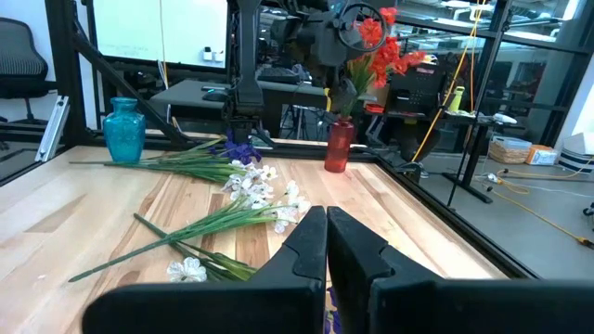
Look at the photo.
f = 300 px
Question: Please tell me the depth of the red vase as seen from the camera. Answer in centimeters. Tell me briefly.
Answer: From where the picture was taken, the red vase is about 68.7 centimetres away.

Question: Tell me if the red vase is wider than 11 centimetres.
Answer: No

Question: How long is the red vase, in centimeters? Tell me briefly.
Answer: The physical length of the red vase comes to roughly 12.6 centimetres.

